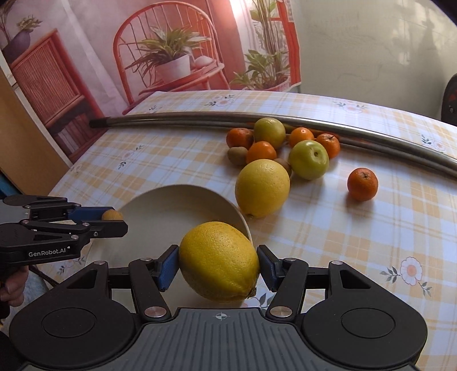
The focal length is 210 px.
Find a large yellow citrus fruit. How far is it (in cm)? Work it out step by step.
Pixel: (218, 261)
Opposite edges: (179, 266), (257, 257)
Apparent span = √((257 − 179)² + (266 − 257)²) = 79 px
Physical span ≈ 4.6 cm
Depth = focal length × physical span / apparent span = 210 × 4.6 / 79 = 12.2 cm
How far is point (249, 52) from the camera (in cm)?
79.9
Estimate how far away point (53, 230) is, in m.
0.146
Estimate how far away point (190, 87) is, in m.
0.771
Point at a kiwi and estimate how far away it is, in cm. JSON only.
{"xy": [112, 215], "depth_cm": 21.6}
